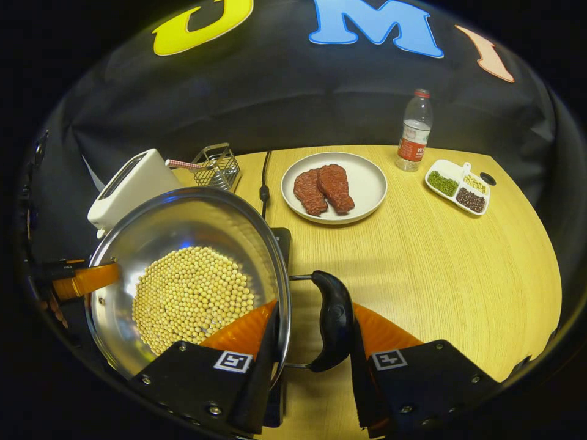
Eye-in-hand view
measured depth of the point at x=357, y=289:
10.2 in.
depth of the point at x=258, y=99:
15.9 in.
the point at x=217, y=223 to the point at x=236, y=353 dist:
6.4 in.
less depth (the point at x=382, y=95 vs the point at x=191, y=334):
The point at x=191, y=334.
